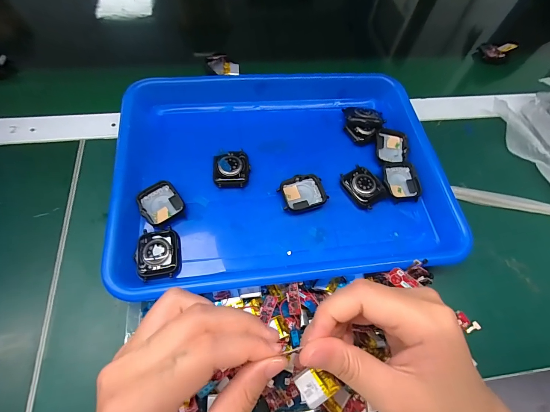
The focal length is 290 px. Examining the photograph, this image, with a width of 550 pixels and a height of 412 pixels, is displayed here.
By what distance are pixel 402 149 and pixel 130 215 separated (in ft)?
0.97

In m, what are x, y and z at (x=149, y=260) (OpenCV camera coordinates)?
(-0.109, 0.047, 0.256)

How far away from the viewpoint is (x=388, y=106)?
368 mm

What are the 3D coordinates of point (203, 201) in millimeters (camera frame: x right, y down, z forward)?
(-72, -5, 296)

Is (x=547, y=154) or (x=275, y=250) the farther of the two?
(x=547, y=154)

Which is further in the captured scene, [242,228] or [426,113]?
[426,113]

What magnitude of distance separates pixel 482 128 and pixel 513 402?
583mm

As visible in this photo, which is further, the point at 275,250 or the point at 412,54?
the point at 412,54

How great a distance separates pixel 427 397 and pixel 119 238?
0.24 m

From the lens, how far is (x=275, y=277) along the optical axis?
0.27m

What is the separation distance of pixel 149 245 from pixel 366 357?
19.6cm

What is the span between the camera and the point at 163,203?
11.36 inches

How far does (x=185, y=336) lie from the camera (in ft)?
0.47

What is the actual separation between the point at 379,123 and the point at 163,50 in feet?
3.08

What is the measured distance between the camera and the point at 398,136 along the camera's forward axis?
0.34 meters

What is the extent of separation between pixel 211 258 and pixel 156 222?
0.199 feet

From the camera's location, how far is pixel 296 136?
1.149 ft

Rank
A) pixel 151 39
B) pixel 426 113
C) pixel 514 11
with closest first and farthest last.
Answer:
pixel 426 113 < pixel 514 11 < pixel 151 39

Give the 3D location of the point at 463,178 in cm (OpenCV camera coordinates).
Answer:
(25.7, -3.8, 40.2)

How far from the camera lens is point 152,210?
0.28 m

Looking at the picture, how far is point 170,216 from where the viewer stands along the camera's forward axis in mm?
280

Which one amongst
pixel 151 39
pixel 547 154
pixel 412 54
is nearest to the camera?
pixel 547 154

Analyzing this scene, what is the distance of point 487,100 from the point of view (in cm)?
40.6
